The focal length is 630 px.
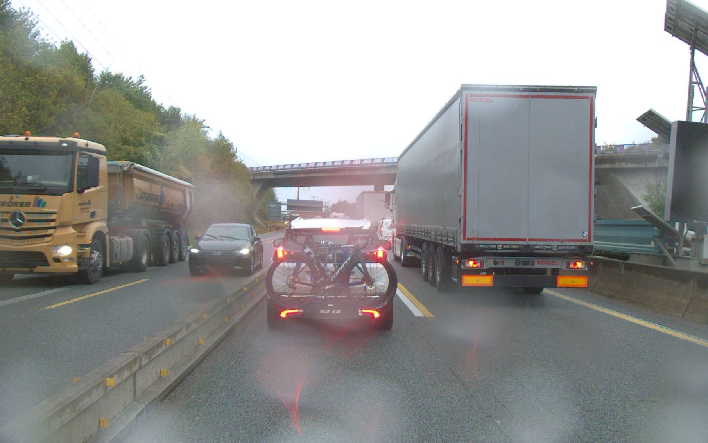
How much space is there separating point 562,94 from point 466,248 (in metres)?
3.21

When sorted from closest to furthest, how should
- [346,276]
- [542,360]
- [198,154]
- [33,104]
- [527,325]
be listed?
[542,360]
[346,276]
[527,325]
[33,104]
[198,154]

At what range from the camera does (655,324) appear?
10047 mm

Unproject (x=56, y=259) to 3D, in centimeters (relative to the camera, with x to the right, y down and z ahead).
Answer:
(-702, 86, 1494)

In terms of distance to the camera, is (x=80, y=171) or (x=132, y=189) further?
(x=132, y=189)

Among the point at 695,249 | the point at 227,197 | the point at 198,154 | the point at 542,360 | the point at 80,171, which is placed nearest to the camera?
the point at 542,360

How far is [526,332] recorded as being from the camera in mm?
9055

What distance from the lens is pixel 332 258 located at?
8303 millimetres

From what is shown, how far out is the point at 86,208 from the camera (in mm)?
14921

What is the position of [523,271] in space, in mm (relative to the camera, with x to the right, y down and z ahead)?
(3792, 1055, 14125)

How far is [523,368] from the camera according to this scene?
6.77 metres

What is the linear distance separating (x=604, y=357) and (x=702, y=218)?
7650 mm

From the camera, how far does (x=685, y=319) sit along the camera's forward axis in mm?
10706

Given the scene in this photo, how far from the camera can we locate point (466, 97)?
11.6m

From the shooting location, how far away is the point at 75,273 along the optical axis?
15.0 m

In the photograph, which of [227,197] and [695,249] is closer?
[695,249]

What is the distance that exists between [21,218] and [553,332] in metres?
12.2

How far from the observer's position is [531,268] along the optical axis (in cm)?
1415

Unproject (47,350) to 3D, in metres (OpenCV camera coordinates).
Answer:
(-3.59, 1.44, 7.42)

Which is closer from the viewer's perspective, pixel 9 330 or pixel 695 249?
pixel 9 330

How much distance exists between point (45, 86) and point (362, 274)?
31.2 m

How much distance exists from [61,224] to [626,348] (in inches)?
492

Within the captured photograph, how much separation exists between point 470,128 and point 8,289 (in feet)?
34.2
